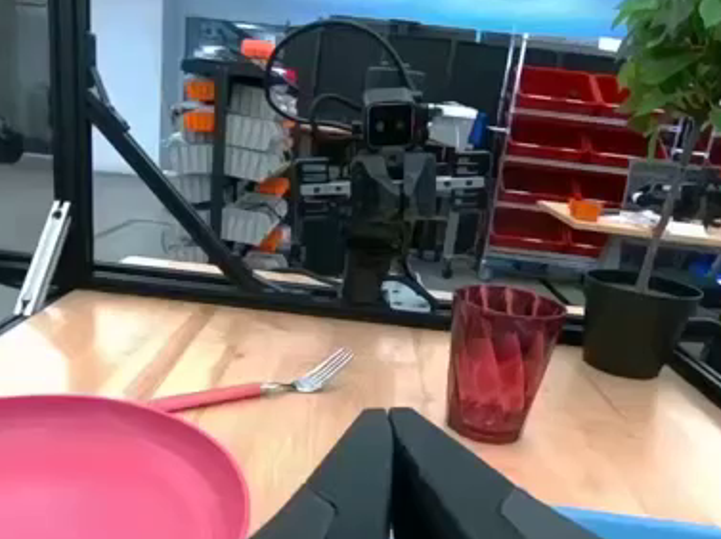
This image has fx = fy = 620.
Operator: If the right half of the photo were blacked out, could you still see the cup?
Robot: No.
Operator: Suppose a robot drags the cup a little to the right. Relative to the image, is that toward the centre or away from the centre?
Robot: Away from the centre.
